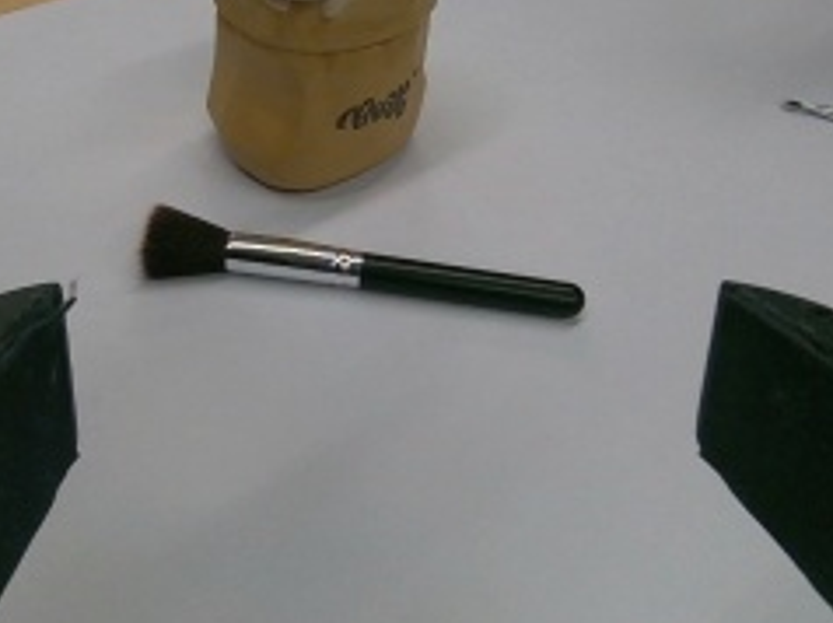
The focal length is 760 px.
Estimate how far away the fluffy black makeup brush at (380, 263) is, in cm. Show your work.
Actual size ≈ 13.9 cm
Edge pixels: (144, 241), (562, 281)
Size in the image = √((562 - 144)² + (281 - 241)²) = 420 px
Depth = focal length × actual size / size in the image = 760 × 13.9 / 420 = 25.2 cm
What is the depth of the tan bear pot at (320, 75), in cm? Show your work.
Actual size ≈ 7.2 cm
Edge pixels: (218, 43), (421, 57)
Size in the image = √((421 - 218)² + (57 - 43)²) = 203 px
Depth = focal length × actual size / size in the image = 760 × 7.2 / 203 = 27.0 cm
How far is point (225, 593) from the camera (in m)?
0.19
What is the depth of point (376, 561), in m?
0.20
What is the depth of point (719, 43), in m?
0.38
